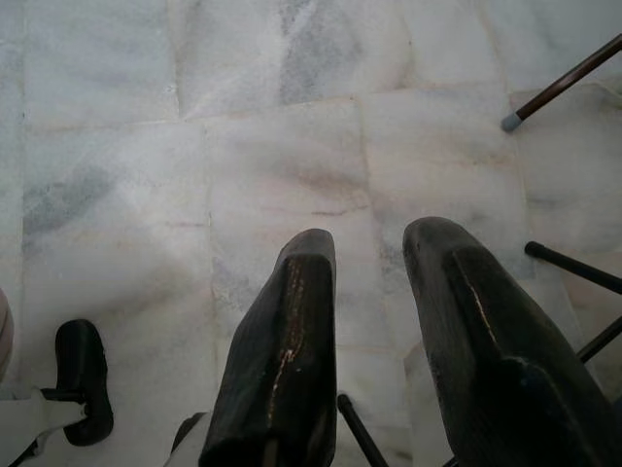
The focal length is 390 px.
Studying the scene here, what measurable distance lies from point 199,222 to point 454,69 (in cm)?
55.9

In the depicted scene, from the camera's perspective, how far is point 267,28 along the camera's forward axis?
74.5cm

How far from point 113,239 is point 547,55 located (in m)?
0.902

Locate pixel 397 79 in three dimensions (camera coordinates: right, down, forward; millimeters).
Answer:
(166, -277, 745)

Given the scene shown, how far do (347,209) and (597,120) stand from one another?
54.2 cm

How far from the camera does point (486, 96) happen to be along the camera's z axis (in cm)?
75.5

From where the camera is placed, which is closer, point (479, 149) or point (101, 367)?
point (101, 367)

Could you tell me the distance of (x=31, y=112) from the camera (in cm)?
70.6

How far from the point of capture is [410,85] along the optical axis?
2.445 ft

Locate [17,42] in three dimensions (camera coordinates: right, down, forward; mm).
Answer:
(-538, -335, 724)

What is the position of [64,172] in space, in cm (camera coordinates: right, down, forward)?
(-43.4, -9.3, 69.2)

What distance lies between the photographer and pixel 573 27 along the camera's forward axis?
809 mm

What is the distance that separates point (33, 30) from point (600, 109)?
110.1 centimetres

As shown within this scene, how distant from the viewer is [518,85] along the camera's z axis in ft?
2.517

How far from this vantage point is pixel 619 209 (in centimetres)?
75.3

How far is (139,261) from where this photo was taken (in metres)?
0.674

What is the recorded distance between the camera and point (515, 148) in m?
0.747

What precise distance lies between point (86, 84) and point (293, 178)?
41.8cm

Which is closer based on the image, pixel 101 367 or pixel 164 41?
pixel 101 367

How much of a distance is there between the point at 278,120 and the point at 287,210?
6.66 inches

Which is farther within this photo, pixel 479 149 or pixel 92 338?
pixel 479 149
